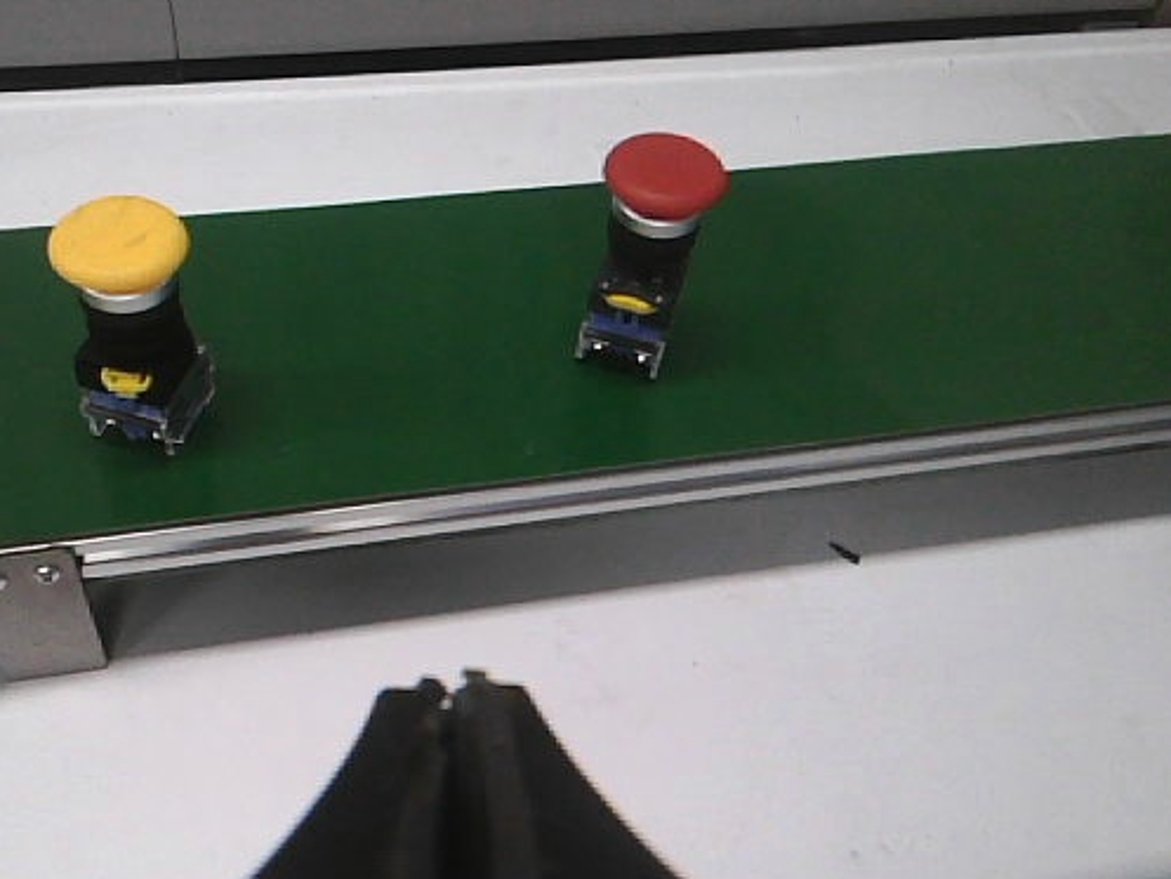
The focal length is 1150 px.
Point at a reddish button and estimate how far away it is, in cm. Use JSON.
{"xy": [660, 173], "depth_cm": 35.2}
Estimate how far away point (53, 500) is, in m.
0.36
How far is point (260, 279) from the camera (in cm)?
42.5
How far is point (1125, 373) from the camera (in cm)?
41.5
